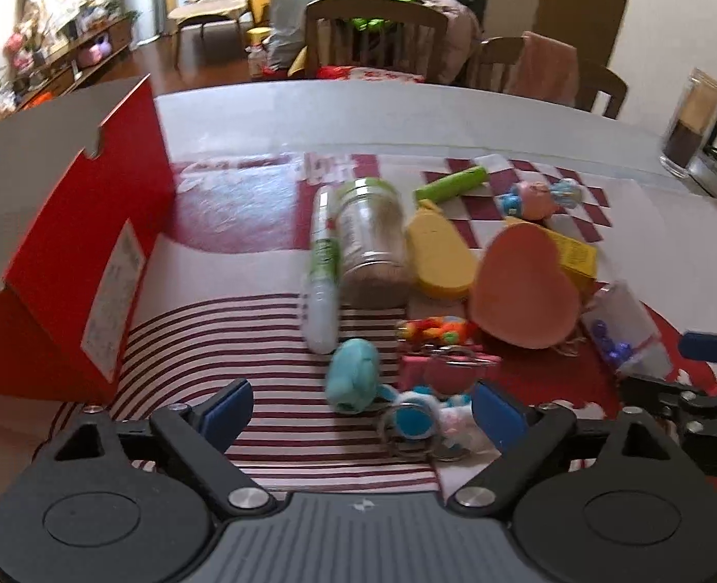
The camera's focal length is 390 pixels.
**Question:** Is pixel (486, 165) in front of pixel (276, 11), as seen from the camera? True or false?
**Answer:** True.

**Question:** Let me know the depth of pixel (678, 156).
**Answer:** Around 41.3 cm.

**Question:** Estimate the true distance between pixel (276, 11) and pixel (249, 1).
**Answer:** Around 157.7 cm.

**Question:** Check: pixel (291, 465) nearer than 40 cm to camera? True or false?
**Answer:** True.

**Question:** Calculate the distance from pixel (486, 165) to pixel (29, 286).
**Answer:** Around 36.2 cm.

